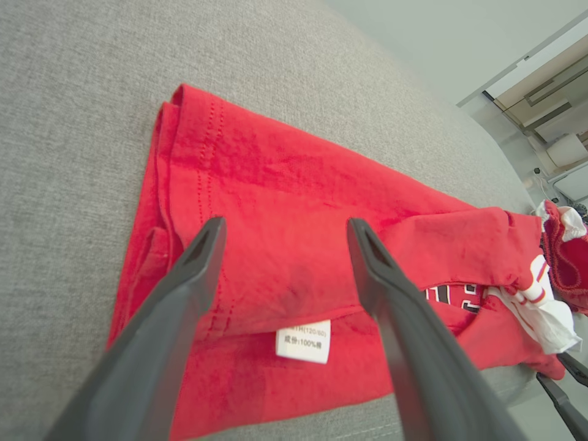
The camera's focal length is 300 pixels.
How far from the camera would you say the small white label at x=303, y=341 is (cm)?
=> The small white label at x=303, y=341 appears at a camera distance of 12 centimeters.
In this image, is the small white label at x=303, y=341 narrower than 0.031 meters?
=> yes
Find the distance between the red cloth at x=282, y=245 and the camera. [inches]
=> From the lens, the red cloth at x=282, y=245 is about 5 inches away.
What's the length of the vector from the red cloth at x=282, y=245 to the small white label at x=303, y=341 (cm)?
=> The direct distance between the red cloth at x=282, y=245 and the small white label at x=303, y=341 works out to 4 centimeters.
